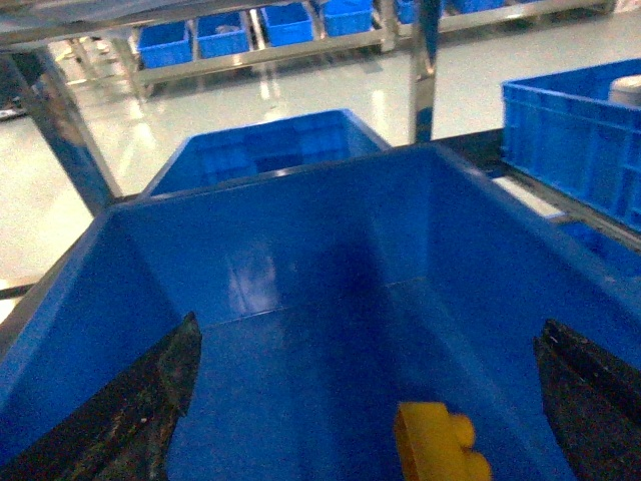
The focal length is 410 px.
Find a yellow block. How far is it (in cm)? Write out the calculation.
Position in the image: (438, 446)
Opposite edges: (397, 441), (474, 441)
Apparent span = 474 - 397 = 77 px
Real span: about 5.5 cm
Depth = focal length * real span / apparent span = 410 * 5.5 / 77 = 29.3 cm
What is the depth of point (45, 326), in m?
0.258
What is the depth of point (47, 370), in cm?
24.7
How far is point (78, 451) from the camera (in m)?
0.063
